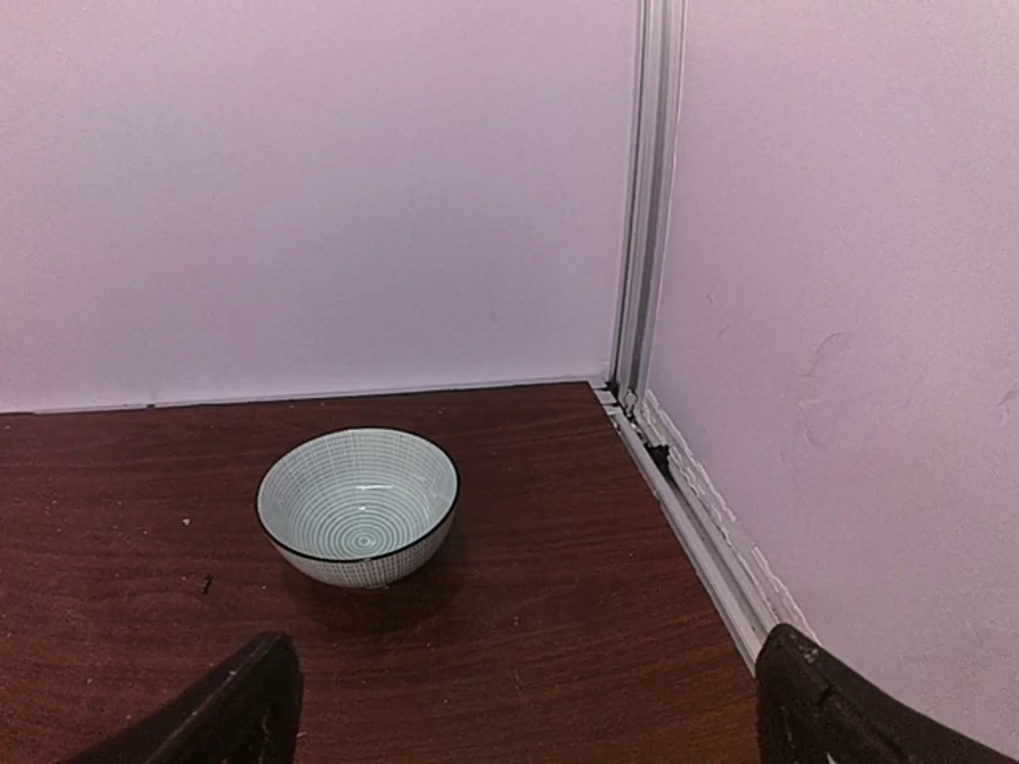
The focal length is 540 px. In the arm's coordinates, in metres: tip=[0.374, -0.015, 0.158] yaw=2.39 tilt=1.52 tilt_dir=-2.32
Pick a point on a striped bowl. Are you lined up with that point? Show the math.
Striped bowl: pixel (357, 505)
Going straight down, the gripper lands: below the image
Error right in the image: about -0.098 m
Error up in the image: about 0.184 m
Image right, in the arm's axes = (cos(yaw), sin(yaw)) = (cos(2.39), sin(2.39)) = (-0.731, 0.683)
Image up, in the arm's axes = (-sin(yaw), cos(yaw)) = (-0.683, -0.731)
Move = error right * image right + error up * image up = -0.098 * (-0.731, 0.683) + 0.184 * (-0.683, -0.731) = (-0.054, -0.201) m
New position = tip + move = (0.374, -0.015) + (-0.054, -0.201) = (0.320, -0.216) m
Distance to move = sqrt((-0.054)^2 + (-0.201)^2) = 0.208 m
Lined up (within 0.02 m)? 0.208 >= 0.02, so no
